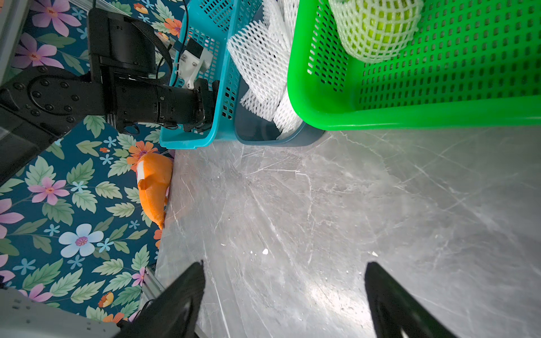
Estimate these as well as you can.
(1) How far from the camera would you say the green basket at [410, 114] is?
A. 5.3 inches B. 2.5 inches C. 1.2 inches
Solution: A
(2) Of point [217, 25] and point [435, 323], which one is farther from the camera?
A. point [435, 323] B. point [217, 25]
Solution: B
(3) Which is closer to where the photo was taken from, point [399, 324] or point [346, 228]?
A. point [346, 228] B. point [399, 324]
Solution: B
